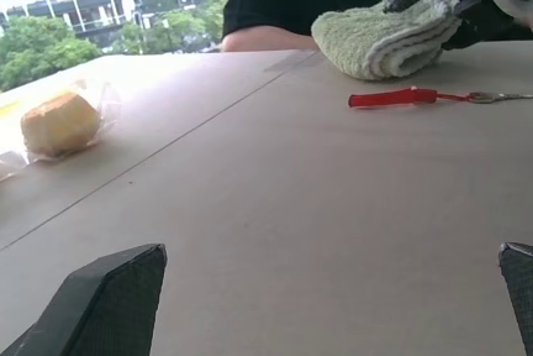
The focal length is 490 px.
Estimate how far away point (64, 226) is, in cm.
28.8
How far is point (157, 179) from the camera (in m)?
0.33
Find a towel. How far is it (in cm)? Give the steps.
Pixel: (373, 43)
Edges: (324, 54), (459, 23)
Size in pixels = √((459 - 324)² + (54 - 23)²) = 139 px
Real size ≈ 12.5 cm
Depth = focal length × real size / size in pixels = 490 × 12.5 / 139 = 44.1 cm
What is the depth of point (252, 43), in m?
0.82
